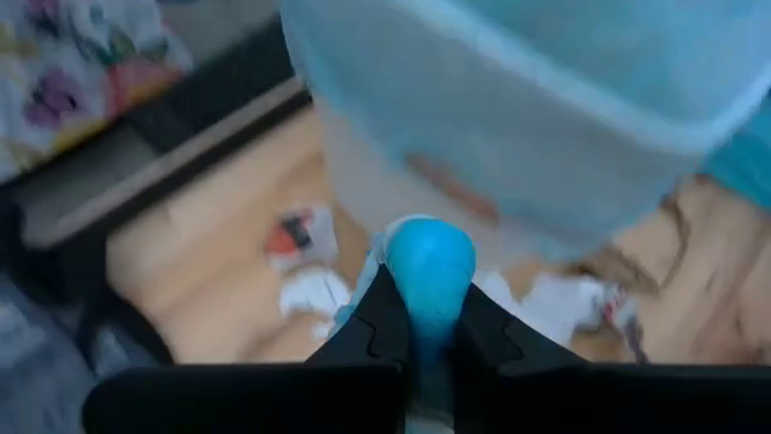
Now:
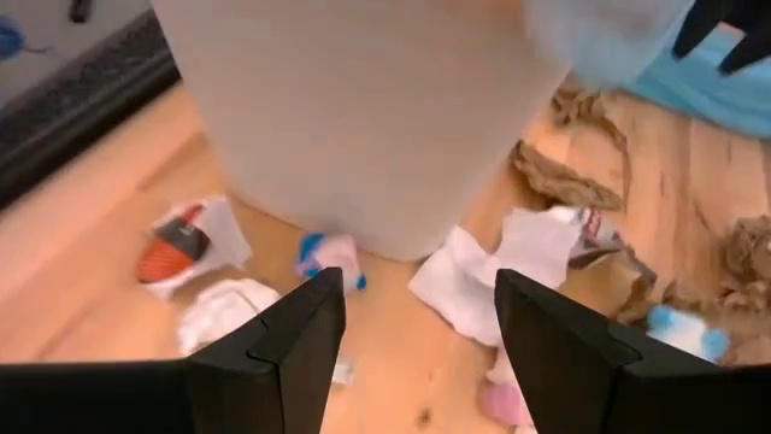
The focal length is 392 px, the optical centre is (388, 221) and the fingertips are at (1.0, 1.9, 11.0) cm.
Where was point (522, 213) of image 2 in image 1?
[554, 276]
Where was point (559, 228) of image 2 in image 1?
[581, 298]
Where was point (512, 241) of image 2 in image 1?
[536, 298]
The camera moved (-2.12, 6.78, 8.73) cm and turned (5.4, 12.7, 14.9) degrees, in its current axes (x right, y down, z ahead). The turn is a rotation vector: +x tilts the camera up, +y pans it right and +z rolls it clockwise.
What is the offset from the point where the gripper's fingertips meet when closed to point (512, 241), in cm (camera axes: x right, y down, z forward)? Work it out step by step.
Same point in image 1: (536, 298)
Lens distortion: small
Without the rotation = (536, 298) rotated by (-5.4, -12.7, -14.9) degrees = (464, 303)
Parallax in y = 303 − 241 = 62 px
Pixels from centre = 303 − 221 = 82 px
Depth = (focal length × move down − pixels from centre × move ahead) / parallax = (392 × 6.78 − 82 × 8.73) / 62 = (2657.76 − 715.86) / 62 = 1941.9 / 62 = 31.3 cm
Right of the camera = (x − centre x) × depth / focal length = (512 − 388) × 31.3 / 392 = 9.9 cm
Down from the camera = (y − centre y) × depth / focal length = (241 − 221) × 31.3 / 392 = 1.6 cm
From the fingertips = (right, down, depth) − fingertips = (9.9, 1.6, 31.3) − (1.0, 1.9, 11.0) = (8.9, -0.3, 20.3) cm
Would the fingertips close on that exact spot? no
